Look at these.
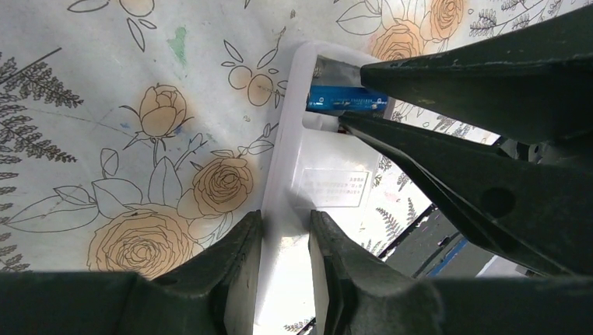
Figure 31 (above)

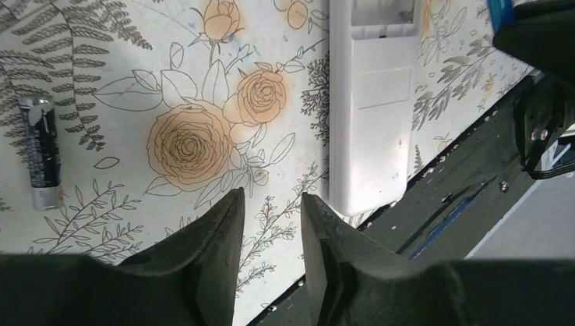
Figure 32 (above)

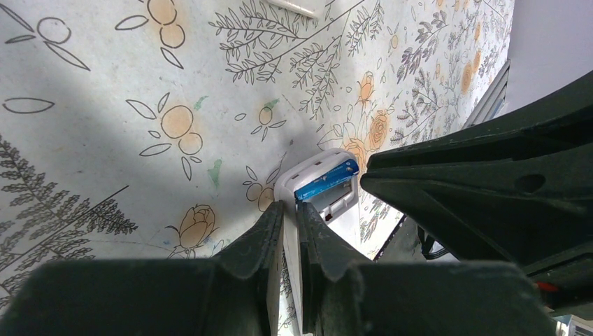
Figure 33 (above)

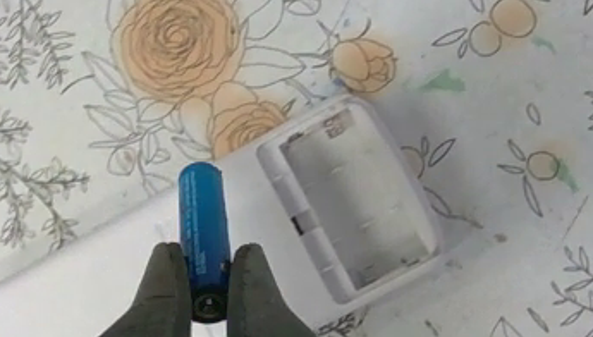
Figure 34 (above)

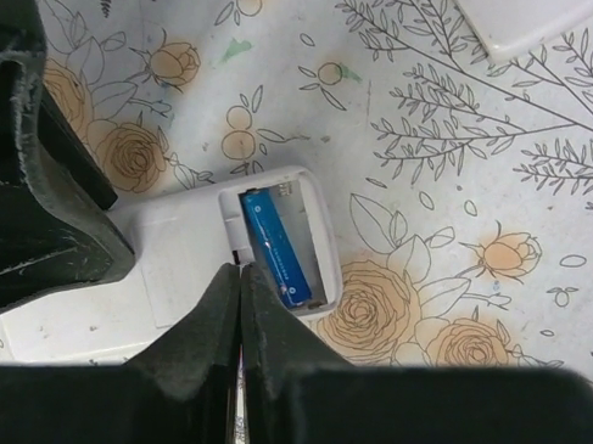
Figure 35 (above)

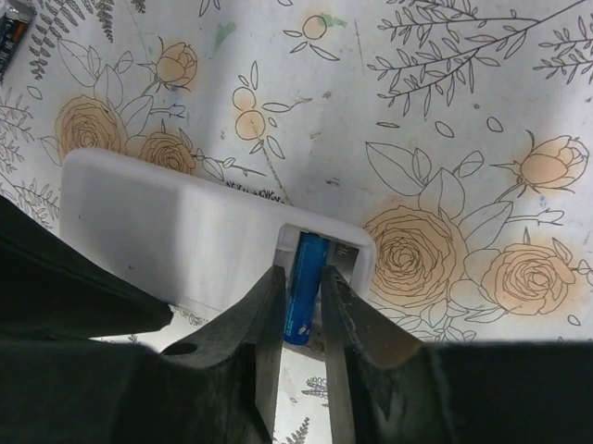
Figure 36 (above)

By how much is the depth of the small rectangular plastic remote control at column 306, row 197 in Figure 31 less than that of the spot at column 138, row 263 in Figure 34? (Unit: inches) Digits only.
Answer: 2.3
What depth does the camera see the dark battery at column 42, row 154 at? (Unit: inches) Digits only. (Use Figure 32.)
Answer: 4.5
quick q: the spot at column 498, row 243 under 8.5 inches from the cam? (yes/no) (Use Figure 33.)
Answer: Yes
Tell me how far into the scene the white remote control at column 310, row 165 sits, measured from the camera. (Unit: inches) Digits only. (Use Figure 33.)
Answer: 6.2
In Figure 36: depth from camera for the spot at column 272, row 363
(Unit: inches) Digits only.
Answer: 4.2
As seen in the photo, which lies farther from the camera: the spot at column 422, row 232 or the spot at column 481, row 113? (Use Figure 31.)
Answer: spot at column 422, row 232
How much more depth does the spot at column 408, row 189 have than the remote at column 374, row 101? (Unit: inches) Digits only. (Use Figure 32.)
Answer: 2.7
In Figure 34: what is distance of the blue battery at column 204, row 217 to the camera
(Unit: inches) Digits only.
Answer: 6.0
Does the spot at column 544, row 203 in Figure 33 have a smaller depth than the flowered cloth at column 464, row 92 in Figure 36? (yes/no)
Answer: Yes
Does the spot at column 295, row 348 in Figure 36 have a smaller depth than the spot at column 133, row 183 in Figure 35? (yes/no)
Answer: Yes
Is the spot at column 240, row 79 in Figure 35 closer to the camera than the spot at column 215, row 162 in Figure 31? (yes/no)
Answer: No
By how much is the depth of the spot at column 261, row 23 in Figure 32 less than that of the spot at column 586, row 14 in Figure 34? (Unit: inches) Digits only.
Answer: 2.6
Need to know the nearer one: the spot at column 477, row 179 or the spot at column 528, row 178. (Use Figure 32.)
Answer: spot at column 477, row 179
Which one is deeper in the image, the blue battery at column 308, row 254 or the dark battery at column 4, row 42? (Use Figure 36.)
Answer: dark battery
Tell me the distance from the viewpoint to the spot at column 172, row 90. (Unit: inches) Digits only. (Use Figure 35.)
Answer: 7.7
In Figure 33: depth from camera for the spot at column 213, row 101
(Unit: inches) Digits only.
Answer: 4.7
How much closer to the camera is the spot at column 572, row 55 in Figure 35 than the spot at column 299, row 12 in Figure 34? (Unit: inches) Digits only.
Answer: 1.6
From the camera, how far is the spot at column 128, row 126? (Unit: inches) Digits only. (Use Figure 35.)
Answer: 7.8
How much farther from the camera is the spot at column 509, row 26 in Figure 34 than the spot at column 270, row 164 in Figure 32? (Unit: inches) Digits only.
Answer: 1.7
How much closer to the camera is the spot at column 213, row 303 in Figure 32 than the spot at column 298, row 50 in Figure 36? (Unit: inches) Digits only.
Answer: 2.5
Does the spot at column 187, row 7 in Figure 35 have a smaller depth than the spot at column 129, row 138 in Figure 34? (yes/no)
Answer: Yes
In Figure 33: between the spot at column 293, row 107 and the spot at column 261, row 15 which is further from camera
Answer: spot at column 293, row 107
